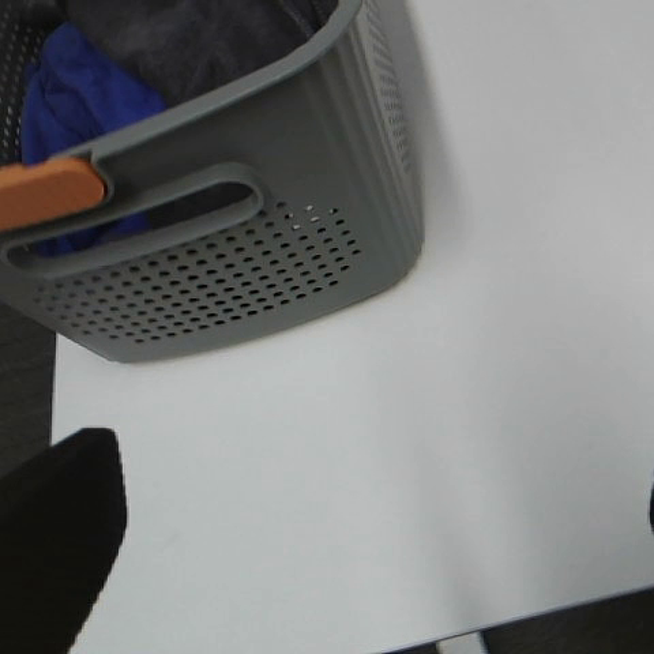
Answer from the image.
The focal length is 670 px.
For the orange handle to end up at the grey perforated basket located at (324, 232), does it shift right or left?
Right
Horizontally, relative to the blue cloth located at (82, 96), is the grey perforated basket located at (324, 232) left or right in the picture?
Right
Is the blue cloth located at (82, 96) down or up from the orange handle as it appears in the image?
Up
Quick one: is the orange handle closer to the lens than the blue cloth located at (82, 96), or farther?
Closer
